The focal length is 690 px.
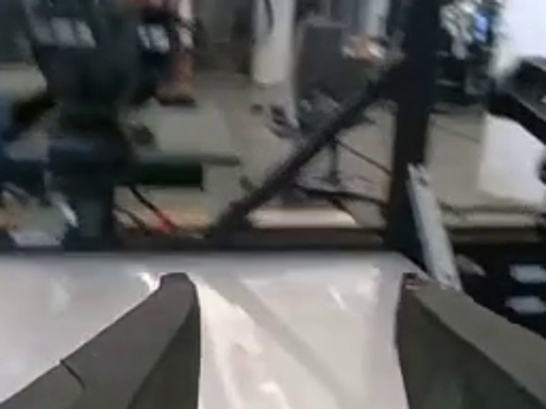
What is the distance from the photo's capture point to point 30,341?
54.5cm

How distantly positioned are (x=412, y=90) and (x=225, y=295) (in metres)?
0.321

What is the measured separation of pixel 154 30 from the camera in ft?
1.884

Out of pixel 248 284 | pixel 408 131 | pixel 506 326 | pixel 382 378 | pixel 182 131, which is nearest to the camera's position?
pixel 506 326

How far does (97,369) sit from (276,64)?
14.098ft

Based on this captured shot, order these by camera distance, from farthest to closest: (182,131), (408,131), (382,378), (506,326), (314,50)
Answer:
(314,50), (182,131), (408,131), (382,378), (506,326)

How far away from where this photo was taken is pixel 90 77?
0.583 metres

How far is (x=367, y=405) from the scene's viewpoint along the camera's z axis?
1.635 ft

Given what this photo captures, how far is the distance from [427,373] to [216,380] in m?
0.440

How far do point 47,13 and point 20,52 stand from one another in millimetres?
39

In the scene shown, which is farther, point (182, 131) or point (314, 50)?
point (314, 50)

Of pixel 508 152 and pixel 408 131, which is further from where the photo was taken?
pixel 508 152

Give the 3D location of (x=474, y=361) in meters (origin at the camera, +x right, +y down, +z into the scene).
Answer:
(0.023, 0.018, 0.080)

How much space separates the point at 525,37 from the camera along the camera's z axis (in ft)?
13.417

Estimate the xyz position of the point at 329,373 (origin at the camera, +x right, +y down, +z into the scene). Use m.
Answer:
(0.043, 0.130, 0.538)

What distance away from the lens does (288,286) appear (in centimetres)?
70.8

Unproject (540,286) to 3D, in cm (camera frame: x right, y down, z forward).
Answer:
(33.4, 10.2, 88.4)

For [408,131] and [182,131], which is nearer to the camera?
[408,131]

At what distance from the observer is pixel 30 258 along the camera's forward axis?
71.9 cm

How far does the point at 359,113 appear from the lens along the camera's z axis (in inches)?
31.01

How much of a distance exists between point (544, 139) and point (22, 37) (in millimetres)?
638

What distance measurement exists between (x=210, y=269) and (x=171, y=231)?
0.080 meters

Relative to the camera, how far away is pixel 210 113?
4.581 feet
